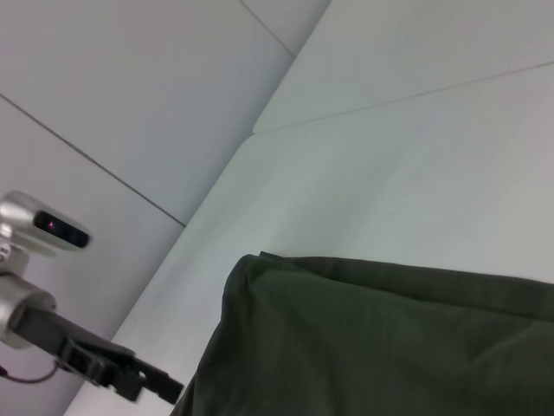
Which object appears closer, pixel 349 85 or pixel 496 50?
pixel 496 50

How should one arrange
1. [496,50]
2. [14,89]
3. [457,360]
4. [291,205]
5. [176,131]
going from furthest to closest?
1. [176,131]
2. [14,89]
3. [291,205]
4. [496,50]
5. [457,360]

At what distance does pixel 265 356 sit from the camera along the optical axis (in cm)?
47.7

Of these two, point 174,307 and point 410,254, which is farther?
point 174,307

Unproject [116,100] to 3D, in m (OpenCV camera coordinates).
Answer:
(-0.270, -0.179, 0.858)

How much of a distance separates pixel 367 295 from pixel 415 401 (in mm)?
105

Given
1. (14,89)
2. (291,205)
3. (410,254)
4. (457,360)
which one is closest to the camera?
(457,360)

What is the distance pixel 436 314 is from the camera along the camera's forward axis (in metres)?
0.378

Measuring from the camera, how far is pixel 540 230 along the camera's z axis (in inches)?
14.03

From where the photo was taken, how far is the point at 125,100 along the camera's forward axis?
2.836 feet

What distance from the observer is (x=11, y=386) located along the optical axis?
80.5cm

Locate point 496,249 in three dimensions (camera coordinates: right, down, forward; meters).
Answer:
(0.151, 0.028, 0.374)

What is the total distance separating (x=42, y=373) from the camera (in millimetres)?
826

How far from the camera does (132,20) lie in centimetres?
86.1

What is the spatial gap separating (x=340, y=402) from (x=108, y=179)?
605mm

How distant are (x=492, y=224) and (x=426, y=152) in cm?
13.5

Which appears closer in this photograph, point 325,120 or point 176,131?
point 325,120

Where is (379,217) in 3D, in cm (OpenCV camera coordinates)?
(9.2, 0.7, 49.9)

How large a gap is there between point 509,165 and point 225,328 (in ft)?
1.033

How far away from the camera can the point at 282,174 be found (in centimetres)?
73.0

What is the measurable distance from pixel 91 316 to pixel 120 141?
28.9 centimetres

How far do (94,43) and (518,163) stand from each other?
0.679m

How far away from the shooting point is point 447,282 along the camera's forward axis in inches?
15.30
